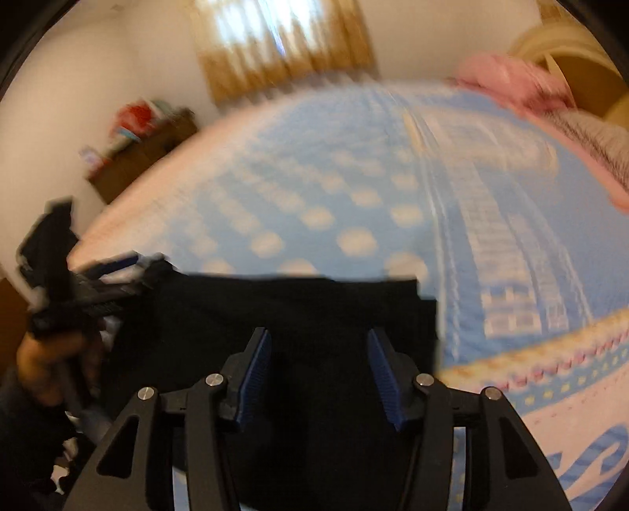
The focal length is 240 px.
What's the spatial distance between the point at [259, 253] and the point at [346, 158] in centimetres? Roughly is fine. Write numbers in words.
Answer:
Twenty-one centimetres.
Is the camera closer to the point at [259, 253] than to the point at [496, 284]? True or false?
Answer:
False.
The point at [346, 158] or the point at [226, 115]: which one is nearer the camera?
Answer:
The point at [346, 158].
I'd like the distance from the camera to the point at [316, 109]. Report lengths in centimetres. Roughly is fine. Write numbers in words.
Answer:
Sixty-eight centimetres.
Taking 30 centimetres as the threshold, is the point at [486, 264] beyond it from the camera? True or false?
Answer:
False.
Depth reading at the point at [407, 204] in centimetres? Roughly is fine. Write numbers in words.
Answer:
Twenty-three centimetres.
